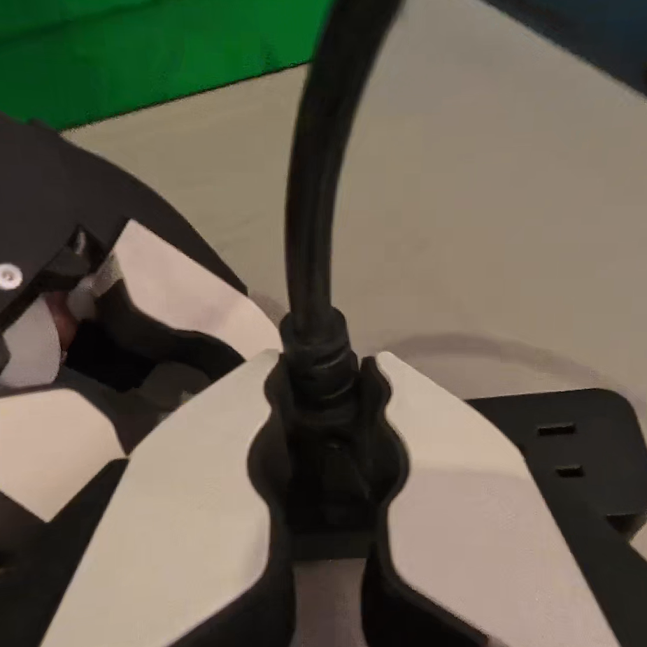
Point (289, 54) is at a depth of 328 mm.
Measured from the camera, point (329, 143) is 90 mm away.
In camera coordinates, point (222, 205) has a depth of 273 mm.
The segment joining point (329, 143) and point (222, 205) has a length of 191 mm.
